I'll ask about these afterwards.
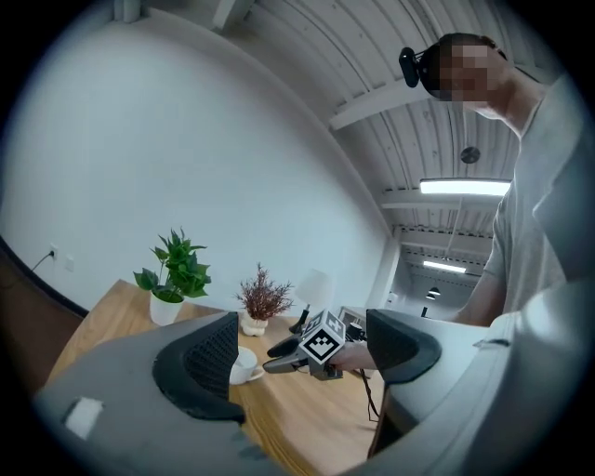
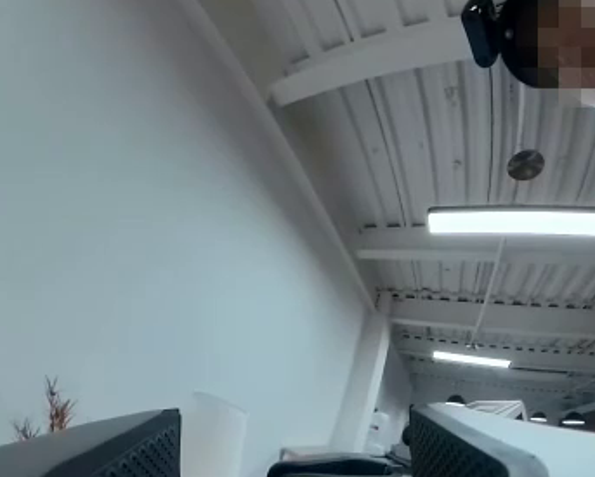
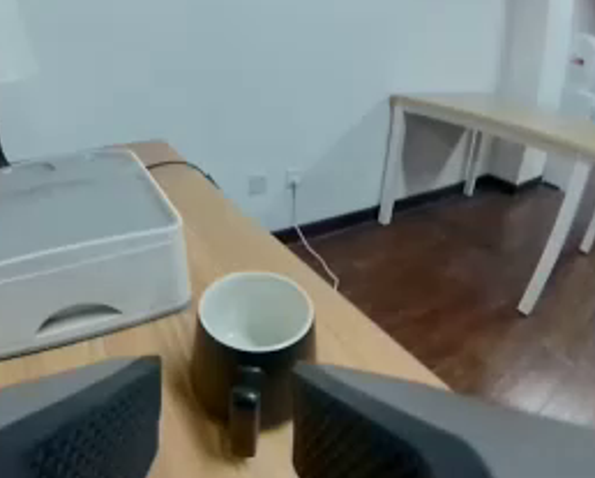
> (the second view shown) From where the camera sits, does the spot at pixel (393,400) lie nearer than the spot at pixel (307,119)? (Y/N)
N.
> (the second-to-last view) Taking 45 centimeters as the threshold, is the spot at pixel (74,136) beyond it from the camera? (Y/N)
Y.
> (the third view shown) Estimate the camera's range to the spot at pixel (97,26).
87.2 centimeters.
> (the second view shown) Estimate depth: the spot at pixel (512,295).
261.1 centimeters.
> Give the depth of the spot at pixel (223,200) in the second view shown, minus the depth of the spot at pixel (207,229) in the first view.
46.8 centimeters.
